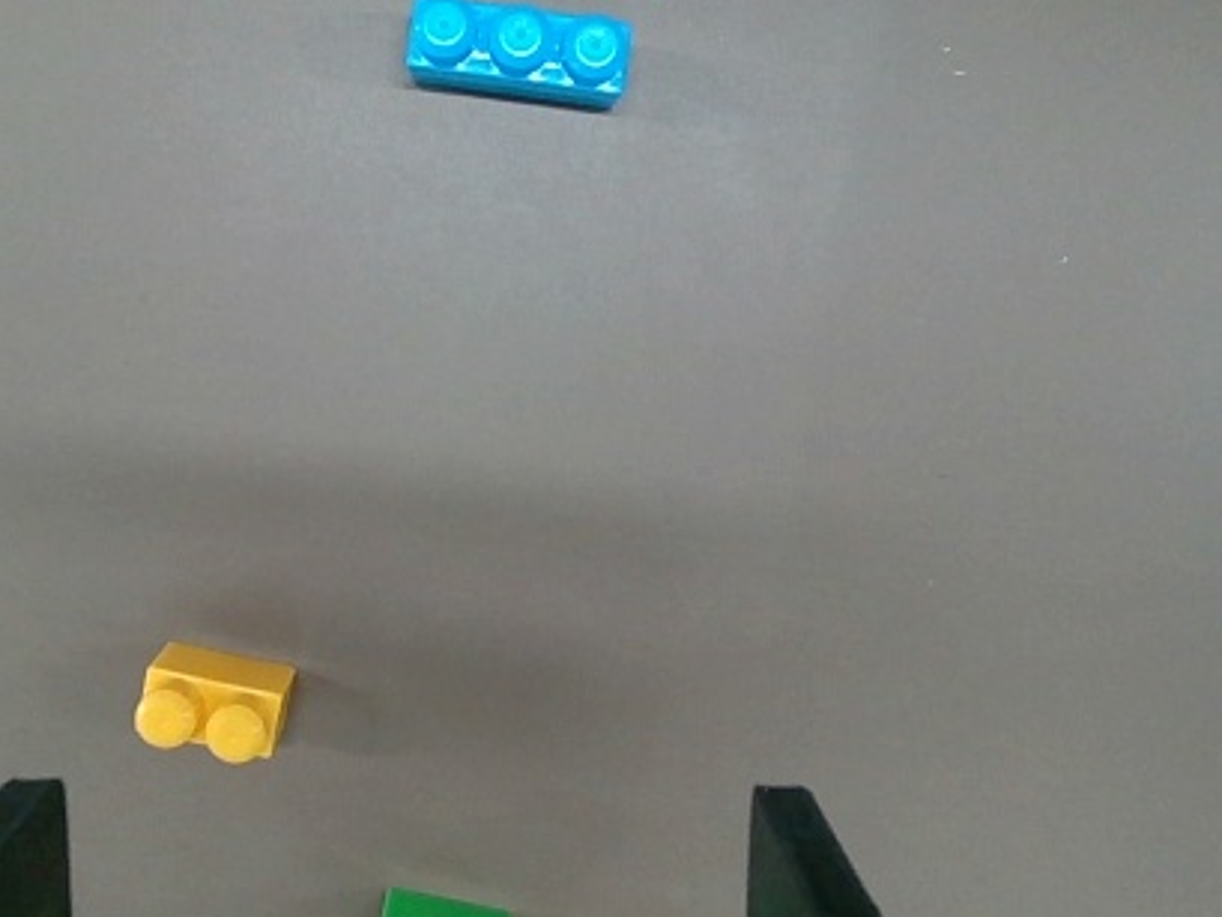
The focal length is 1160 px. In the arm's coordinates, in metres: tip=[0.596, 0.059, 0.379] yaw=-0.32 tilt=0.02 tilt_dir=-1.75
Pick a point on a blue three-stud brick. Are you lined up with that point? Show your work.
Blue three-stud brick: at (515, 49)
Spot straight below the gripper: (464, 417)
Gap right in the picture ≈ 0.024 m
Gap up in the picture ≈ 0.163 m
Picture right, in the arm's axes = (cos(yaw), sin(yaw)) = (cos(-0.32), sin(-0.32)) = (0.949, -0.315)
Picture up, in the arm's axes = (-sin(yaw), cos(yaw)) = (0.315, 0.949)
Move = gap right * picture right + gap up * picture up = 0.024 * (0.949, -0.315) + 0.163 * (0.315, 0.949) = (0.074, 0.147) m
Goal = tip + move = (0.596, 0.059) + (0.074, 0.147) = (0.670, 0.206) m
Distance to move = sqrt(0.074^2 + 0.147^2) = 0.165 m
Lined up (within 0.02 m)? 0.165 >= 0.02, so no
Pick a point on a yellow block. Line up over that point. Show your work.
Yellow block: at (222, 703)
Spot straight below the gripper: (464, 417)
Gap right in the picture ≈ -0.111 m
Gap up in the picture ≈ -0.121 m
Picture right, in the arm's axes = (cos(yaw), sin(yaw)) = (cos(-0.32), sin(-0.32)) = (0.949, -0.315)
Picture up, in the arm's axes = (-sin(yaw), cos(yaw)) = (0.315, 0.949)
Move = gap right * picture right + gap up * picture up = -0.111 * (0.949, -0.315) + (-0.121) * (0.315, 0.949) = (-0.143, -0.080) m
Goal = tip + move = (0.596, 0.059) + (-0.143, -0.080) = (0.453, -0.021) m
Distance to move = sqrt((-0.143)^2 + (-0.080)^2) = 0.164 m
Lined up already (within 0.02 m)? 0.164 >= 0.02, so no
